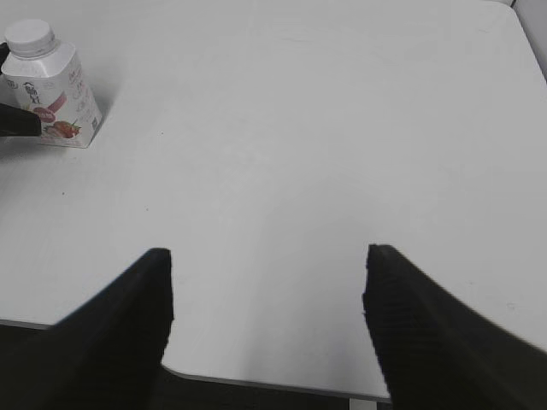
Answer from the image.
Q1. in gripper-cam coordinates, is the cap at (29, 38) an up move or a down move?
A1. up

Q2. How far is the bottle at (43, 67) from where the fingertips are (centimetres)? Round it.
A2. 36 cm

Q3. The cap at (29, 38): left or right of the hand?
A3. left

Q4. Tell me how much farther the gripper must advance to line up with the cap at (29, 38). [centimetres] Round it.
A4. 29 cm

